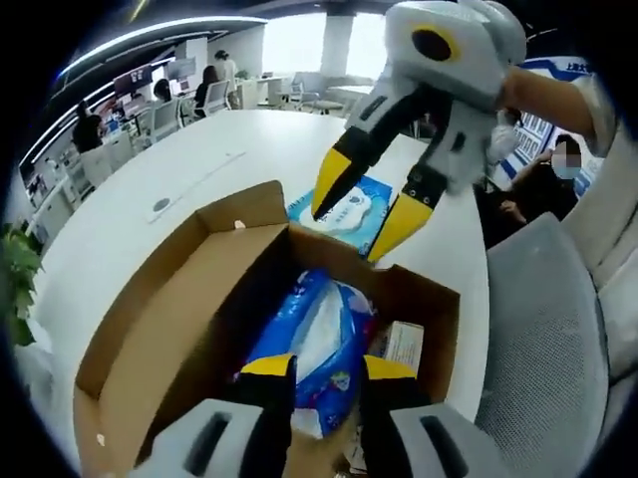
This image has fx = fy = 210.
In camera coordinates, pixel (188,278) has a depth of 17.2 centimeters.
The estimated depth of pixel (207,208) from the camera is 22.1 centimeters.
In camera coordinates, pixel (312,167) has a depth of 40.3 centimeters.
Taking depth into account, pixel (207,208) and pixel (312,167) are 25.0 centimeters apart.
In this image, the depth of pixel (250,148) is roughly 45.7 centimeters.
